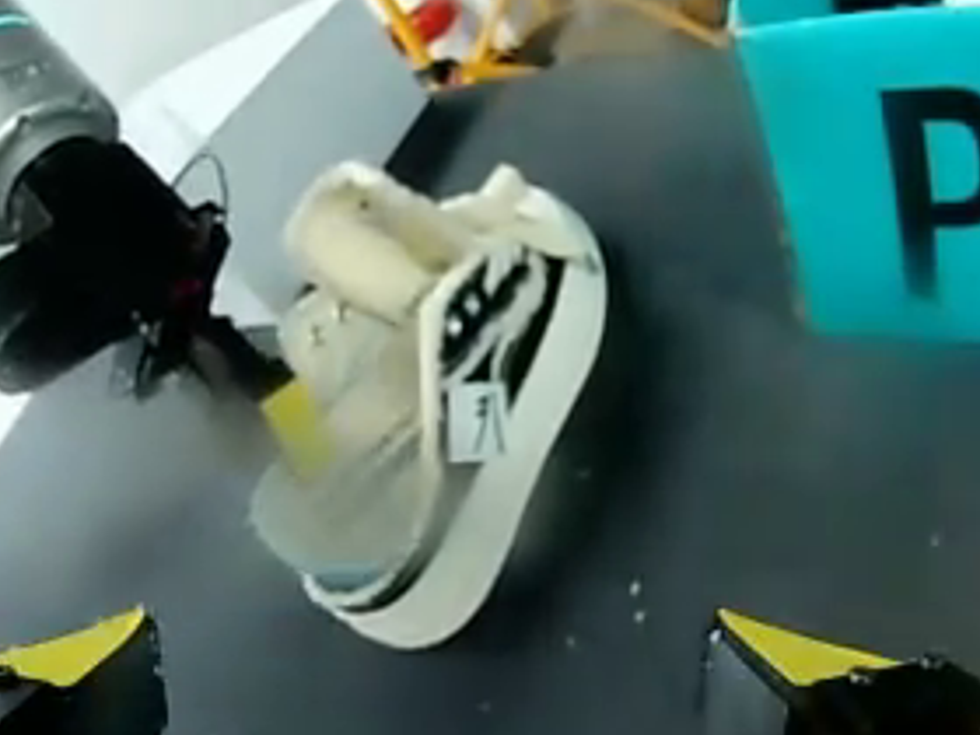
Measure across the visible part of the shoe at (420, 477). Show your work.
Physical size: about 20.1 cm
Edges: (399, 647), (455, 202)
Apparent size = sqrt((455 - 399)^2 + (647 - 202)^2) = 449 px
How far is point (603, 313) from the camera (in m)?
0.37
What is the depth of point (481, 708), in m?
0.28
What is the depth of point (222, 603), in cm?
39.7
